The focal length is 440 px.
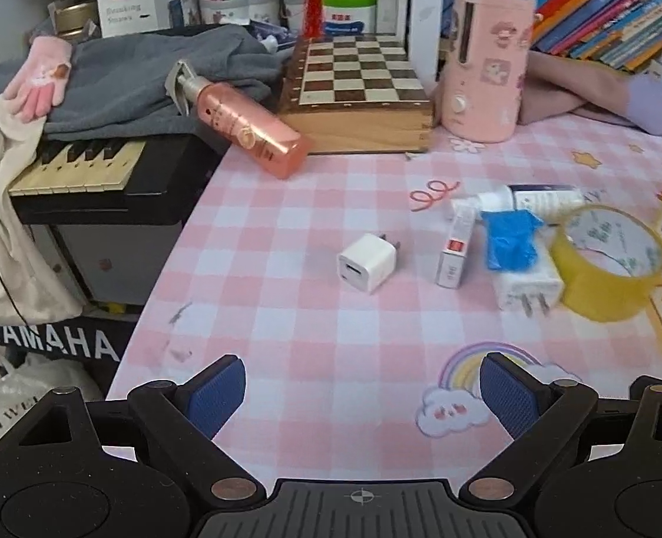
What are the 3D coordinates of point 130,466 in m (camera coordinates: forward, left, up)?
(0.064, 0.034, -0.033)

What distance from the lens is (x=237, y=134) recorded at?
36.6 centimetres

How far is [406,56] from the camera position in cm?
52.5

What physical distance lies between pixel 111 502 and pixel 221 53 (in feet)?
1.533

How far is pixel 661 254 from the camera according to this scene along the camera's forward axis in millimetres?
248

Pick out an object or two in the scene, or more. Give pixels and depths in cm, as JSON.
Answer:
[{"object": "white plug adapter", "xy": [529, 287], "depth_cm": 26.0}, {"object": "pink bottle", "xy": [245, 128], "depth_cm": 36.0}, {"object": "crumpled blue wrapper", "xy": [509, 240], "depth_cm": 25.3}, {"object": "small red-and-white box", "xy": [456, 250], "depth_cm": 27.2}, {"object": "small white charger cube", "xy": [367, 261], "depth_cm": 27.6}, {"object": "keyboard", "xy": [86, 166], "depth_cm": 39.6}]

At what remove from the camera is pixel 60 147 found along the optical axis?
1.378 ft

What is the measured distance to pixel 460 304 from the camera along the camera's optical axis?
0.279 meters

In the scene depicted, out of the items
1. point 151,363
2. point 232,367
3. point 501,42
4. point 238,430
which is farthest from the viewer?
point 501,42

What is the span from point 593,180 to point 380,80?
0.247m

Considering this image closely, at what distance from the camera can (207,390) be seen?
0.114m

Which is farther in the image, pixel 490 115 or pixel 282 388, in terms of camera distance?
pixel 490 115

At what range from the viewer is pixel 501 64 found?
367mm

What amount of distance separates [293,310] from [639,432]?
0.230 meters

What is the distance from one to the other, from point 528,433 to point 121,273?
1107 millimetres

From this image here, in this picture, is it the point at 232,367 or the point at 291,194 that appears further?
the point at 291,194

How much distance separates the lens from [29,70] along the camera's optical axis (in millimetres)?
442

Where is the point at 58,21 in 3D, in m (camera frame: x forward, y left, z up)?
(0.669, 0.573, 0.494)
